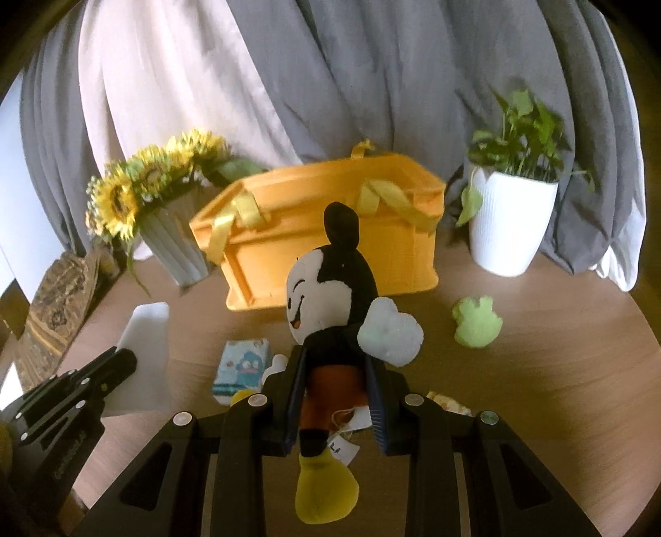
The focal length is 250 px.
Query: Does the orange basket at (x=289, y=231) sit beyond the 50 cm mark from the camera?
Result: No
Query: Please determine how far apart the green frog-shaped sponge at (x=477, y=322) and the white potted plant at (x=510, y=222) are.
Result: 14.4 cm
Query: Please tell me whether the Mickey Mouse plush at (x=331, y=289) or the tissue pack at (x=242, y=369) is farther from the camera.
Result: The tissue pack
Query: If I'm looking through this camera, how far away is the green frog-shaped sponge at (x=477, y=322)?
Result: 23.3 cm
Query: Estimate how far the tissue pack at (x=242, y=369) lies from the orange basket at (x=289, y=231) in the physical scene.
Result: 15.1 cm
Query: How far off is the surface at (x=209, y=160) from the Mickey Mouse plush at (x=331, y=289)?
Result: 40.5 cm
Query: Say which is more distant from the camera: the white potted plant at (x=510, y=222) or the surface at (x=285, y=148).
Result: The surface at (x=285, y=148)
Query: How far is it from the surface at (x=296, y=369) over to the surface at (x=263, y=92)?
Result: 52.6 cm
